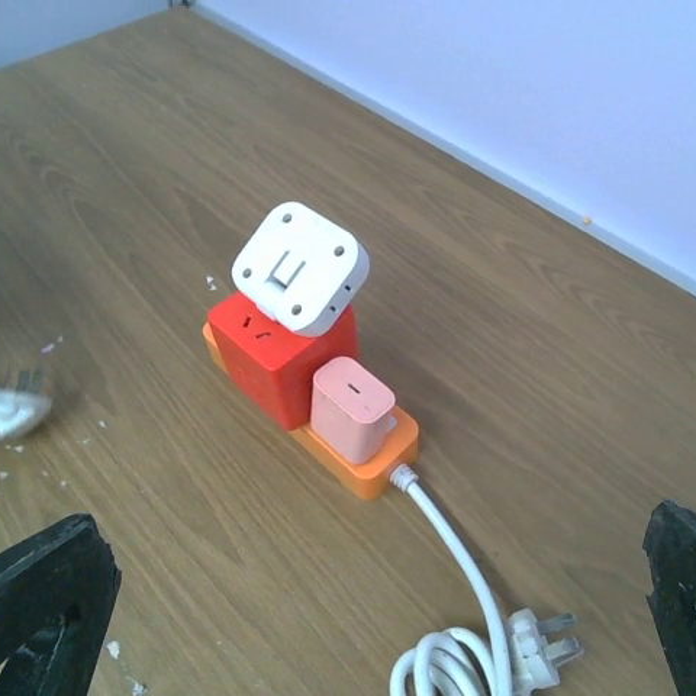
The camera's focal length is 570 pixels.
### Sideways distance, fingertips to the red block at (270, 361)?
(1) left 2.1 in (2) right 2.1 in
(1)

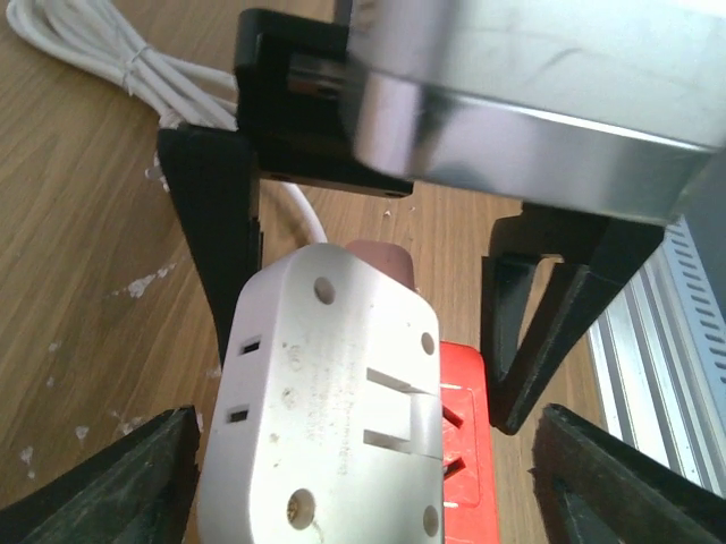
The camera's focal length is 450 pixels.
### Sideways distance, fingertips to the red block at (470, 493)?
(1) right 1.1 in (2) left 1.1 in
(1)

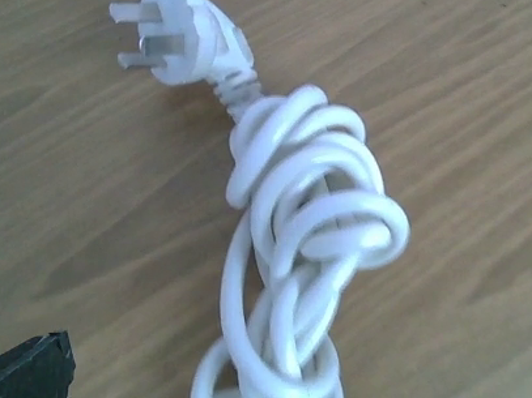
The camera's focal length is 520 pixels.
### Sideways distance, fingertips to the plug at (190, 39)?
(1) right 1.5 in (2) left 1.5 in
(2)

